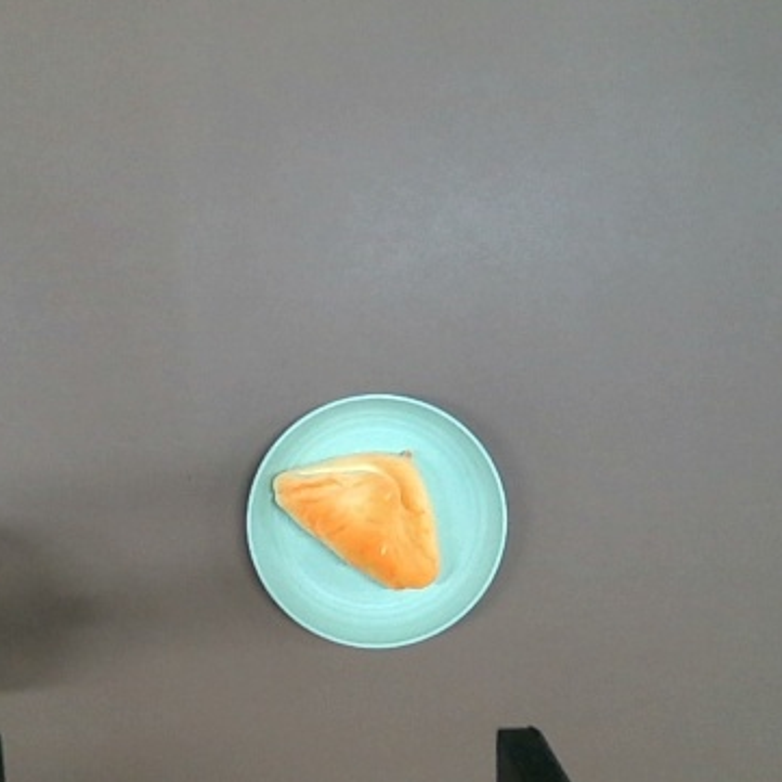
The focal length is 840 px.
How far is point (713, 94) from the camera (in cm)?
62.7
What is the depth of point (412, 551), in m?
0.64
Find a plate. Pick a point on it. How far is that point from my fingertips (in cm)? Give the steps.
Where the fingertips would meet: pixel (258, 723), depth ≈ 15.5 cm
Plate: pixel (328, 596), depth ≈ 66.3 cm
Ahead = object depth - fingertip depth = 66.3 - 15.5 = 50.8 cm
Right of the fingertips ≈ 2.4 cm
Down from the fingertips ≈ 7.3 cm
Distance = sqrt(ahead^2 + right^2 + down^2) = sqrt(50.8^2 + 2.4^2 + 7.3^2) = 51.4 cm
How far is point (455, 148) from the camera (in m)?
0.63
